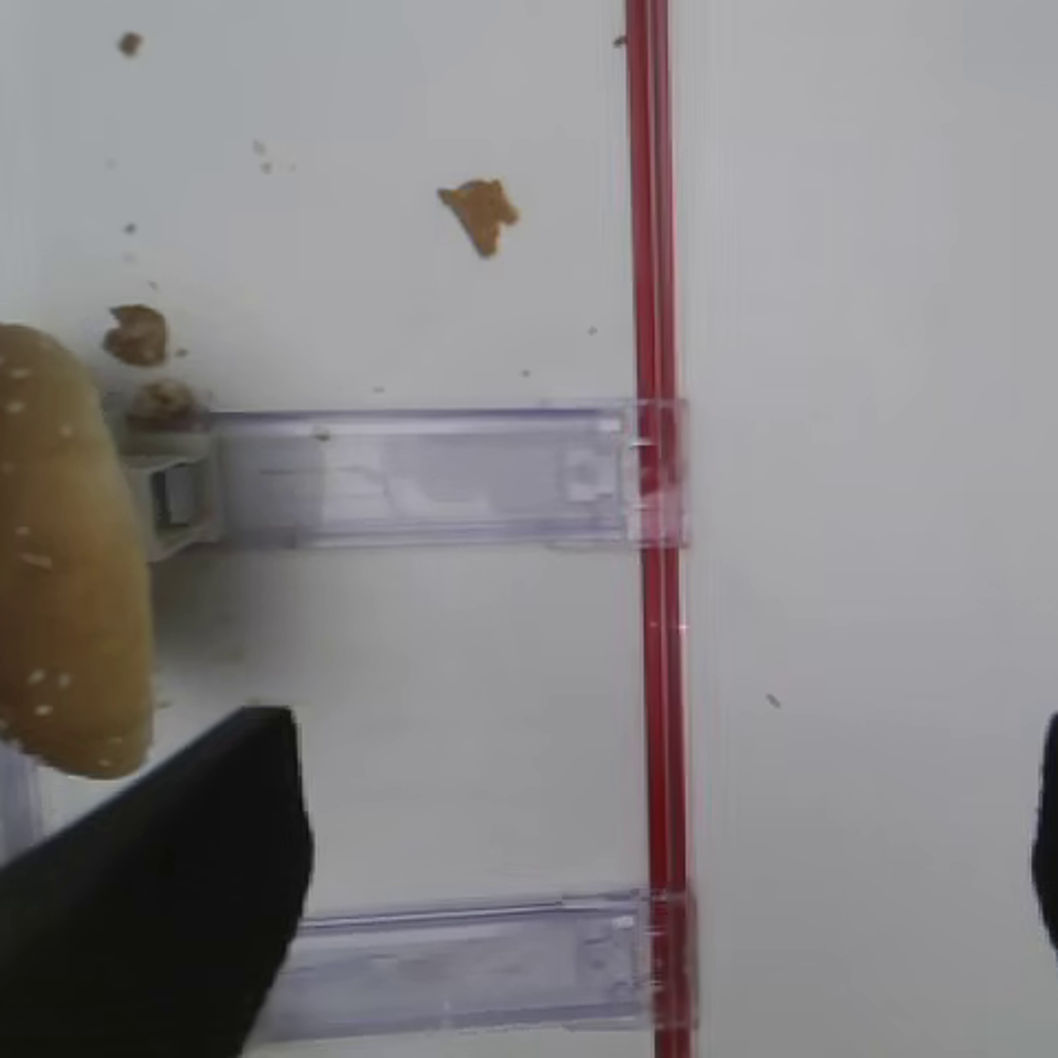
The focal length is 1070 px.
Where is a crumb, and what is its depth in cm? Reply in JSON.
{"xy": [135, 342], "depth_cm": 25.7}
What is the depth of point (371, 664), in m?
0.276
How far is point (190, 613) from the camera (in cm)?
26.9
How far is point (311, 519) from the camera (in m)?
0.268
